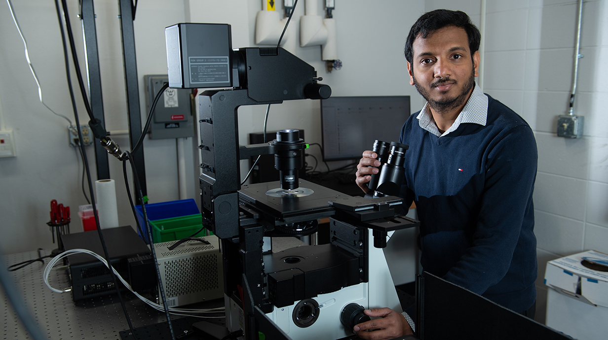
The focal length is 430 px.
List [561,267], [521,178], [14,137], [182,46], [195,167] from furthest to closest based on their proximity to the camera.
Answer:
[195,167]
[14,137]
[561,267]
[521,178]
[182,46]

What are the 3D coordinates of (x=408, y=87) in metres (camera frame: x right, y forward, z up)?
(0.77, 3.20, 0.61)

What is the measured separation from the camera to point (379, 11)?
9.91 ft

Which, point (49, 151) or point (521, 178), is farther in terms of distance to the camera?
point (49, 151)

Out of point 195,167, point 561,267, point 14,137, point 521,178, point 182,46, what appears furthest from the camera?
point 195,167

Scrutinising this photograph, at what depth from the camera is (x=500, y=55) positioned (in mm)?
2557

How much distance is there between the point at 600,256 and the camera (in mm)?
2088

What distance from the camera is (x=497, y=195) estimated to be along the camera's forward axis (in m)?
1.08

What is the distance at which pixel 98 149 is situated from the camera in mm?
2107

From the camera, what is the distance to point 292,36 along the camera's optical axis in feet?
8.77

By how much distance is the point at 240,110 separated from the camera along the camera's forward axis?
2570mm

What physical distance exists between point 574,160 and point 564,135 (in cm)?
13

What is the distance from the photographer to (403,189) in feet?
4.67

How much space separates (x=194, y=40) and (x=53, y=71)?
79.8 inches

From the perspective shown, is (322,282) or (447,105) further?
(447,105)

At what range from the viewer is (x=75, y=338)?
3.43 feet

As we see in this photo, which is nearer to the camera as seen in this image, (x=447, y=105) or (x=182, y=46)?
(x=182, y=46)

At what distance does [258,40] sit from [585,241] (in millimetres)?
2086

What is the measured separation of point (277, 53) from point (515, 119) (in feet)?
2.21

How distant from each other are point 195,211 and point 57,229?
60 centimetres

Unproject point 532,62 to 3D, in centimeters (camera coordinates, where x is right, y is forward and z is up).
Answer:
(124, 237, 58)

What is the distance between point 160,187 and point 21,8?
1.23 metres

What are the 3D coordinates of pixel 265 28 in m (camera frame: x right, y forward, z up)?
(-0.23, 2.56, 0.84)
